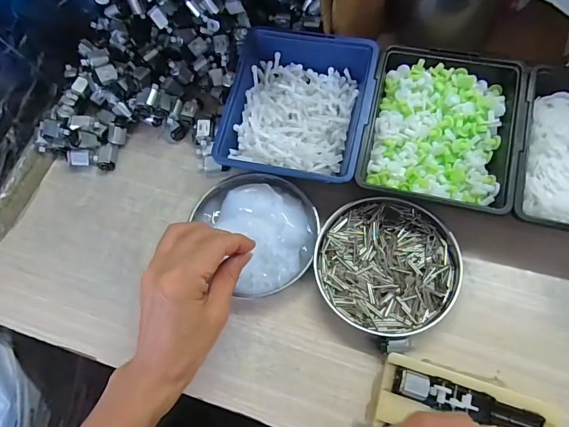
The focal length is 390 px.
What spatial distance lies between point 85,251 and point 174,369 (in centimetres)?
20.3

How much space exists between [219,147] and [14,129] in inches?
9.92

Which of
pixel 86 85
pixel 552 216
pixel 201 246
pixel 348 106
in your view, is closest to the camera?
pixel 201 246

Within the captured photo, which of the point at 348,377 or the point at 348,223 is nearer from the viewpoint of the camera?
the point at 348,377

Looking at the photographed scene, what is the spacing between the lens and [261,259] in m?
0.386

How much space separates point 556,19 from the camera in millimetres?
475

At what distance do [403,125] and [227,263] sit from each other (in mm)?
227

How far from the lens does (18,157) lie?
1.540 ft

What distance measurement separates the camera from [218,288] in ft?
1.042

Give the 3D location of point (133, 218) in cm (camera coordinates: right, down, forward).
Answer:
(-16.7, 0.5, 43.5)

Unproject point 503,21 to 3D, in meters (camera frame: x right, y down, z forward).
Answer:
(0.287, -0.250, 0.502)

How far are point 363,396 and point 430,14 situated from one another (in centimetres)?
42.9

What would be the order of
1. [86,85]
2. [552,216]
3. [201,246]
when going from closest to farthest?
[201,246]
[552,216]
[86,85]

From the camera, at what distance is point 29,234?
1.420 ft

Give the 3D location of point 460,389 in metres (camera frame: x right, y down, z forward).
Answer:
(0.148, 0.147, 0.324)

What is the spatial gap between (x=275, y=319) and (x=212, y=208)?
0.134 meters

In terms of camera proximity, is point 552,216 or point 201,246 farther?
point 552,216

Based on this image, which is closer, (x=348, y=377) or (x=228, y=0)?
(x=348, y=377)

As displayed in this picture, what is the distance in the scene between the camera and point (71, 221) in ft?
1.432

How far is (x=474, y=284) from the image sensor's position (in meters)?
0.378

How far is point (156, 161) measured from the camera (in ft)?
1.514

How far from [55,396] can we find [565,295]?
57.3 centimetres

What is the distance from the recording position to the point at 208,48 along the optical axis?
1.568 ft
